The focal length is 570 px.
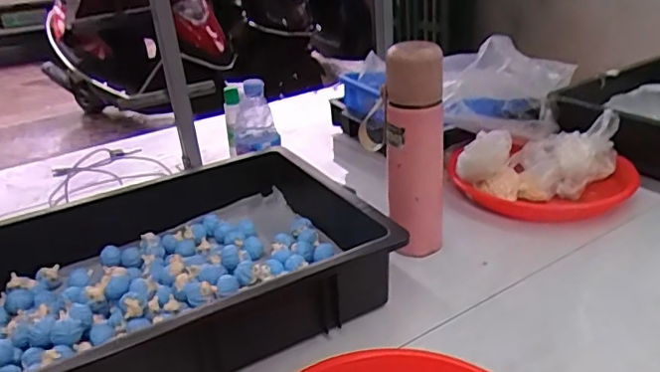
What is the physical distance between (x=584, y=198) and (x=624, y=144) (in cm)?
9.9

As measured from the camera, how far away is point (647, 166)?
2.557 ft

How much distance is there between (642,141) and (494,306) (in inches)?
13.96

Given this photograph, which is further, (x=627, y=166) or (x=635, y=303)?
(x=627, y=166)

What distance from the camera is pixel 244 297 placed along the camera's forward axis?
503 millimetres

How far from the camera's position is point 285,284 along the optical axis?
0.52 metres

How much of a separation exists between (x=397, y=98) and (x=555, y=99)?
1.344 ft

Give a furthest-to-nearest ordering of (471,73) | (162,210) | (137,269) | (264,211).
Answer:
(471,73) > (264,211) > (162,210) > (137,269)

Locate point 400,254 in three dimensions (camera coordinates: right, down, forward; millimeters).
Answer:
(84, 82, 679)

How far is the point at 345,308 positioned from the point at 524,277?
0.722 ft

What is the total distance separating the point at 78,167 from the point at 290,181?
45.4 cm

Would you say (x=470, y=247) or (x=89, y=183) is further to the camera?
(x=89, y=183)

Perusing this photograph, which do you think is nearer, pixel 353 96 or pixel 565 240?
pixel 565 240

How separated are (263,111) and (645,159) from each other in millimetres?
564

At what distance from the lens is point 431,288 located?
641 millimetres

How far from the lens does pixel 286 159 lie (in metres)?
0.76

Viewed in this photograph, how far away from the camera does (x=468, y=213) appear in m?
0.79

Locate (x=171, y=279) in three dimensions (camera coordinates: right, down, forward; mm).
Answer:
(-174, 102, 621)

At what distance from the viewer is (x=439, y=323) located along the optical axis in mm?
590

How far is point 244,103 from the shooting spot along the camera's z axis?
3.145 feet

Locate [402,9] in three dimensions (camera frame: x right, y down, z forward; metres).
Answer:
(0.332, -0.814, 2.614)

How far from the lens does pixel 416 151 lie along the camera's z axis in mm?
641

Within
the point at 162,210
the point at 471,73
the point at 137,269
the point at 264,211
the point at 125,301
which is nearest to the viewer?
the point at 125,301
